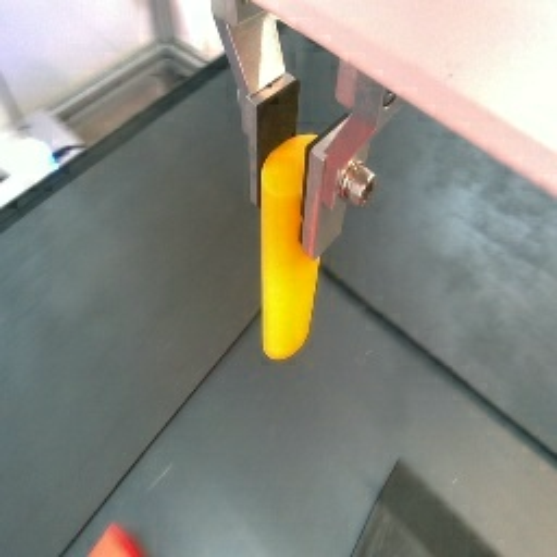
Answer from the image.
Is the distance from the camera to point <401, 151> greater than the distance to the peg seen at <286, 253>? yes
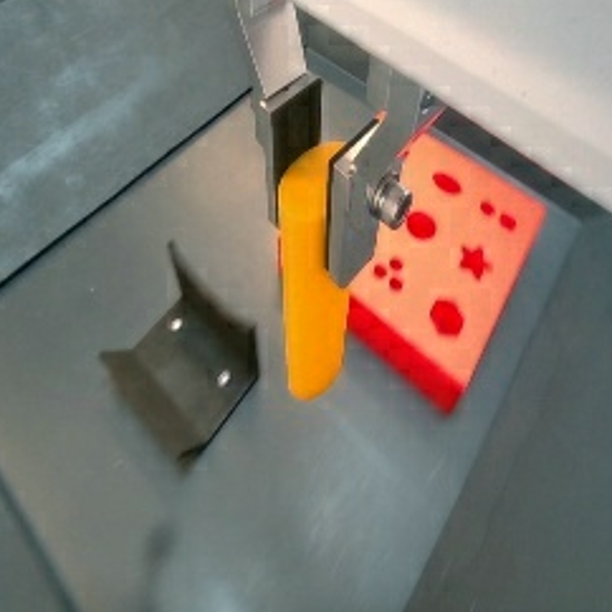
Is the distance from the camera to the peg seen at <312, 269> greater than the distance to the board seen at <448, 259>? no
